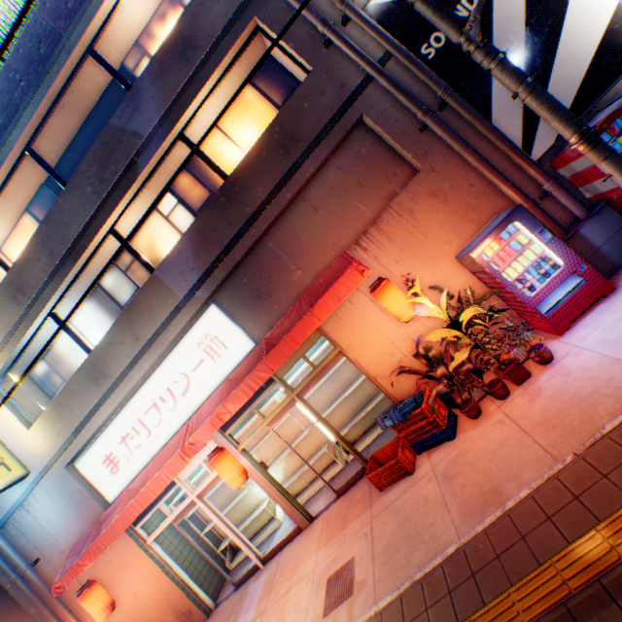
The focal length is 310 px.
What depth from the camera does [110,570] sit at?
8.30m

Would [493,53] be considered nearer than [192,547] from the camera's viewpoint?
Yes

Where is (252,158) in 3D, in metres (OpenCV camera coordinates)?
(-1.26, -3.26, 6.66)

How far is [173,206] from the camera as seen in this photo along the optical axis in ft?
26.7

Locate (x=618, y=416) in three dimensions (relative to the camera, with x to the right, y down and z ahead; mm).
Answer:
(3411, 1170, 3449)

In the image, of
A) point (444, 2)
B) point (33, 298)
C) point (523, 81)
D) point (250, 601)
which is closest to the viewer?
point (523, 81)

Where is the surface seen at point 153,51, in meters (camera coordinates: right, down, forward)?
(-3.97, -6.54, 7.82)

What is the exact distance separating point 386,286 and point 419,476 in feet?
11.2

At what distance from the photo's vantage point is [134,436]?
26.4 ft

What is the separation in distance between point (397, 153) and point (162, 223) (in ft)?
19.9

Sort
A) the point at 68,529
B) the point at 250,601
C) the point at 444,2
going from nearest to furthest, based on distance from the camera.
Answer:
the point at 444,2 < the point at 250,601 < the point at 68,529

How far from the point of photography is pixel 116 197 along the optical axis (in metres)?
7.25

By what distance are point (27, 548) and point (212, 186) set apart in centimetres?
1122

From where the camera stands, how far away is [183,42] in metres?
6.66

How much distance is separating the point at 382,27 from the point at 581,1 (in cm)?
333

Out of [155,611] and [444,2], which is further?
[155,611]

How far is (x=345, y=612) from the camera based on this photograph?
175 inches

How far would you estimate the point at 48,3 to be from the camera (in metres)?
7.09

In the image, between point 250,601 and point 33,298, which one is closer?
point 250,601

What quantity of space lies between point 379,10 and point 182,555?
13605mm

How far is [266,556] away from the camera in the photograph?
774 cm

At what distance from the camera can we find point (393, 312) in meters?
5.84

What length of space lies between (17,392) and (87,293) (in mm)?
8424
